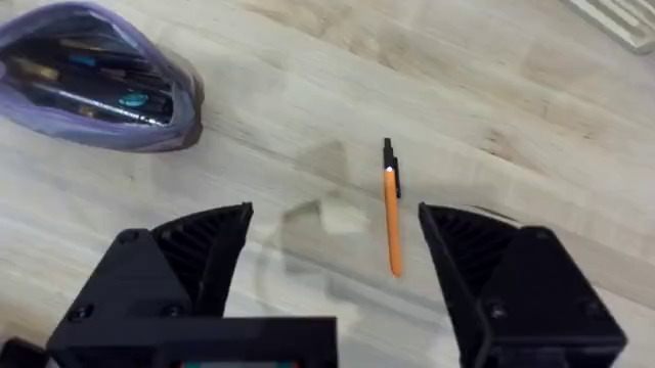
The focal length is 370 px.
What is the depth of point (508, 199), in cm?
40.3
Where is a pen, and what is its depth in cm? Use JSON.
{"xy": [392, 183], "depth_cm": 39.1}
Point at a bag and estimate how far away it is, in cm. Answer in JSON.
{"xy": [96, 91], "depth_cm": 36.8}
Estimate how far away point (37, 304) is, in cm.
39.0
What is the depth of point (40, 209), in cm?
39.2
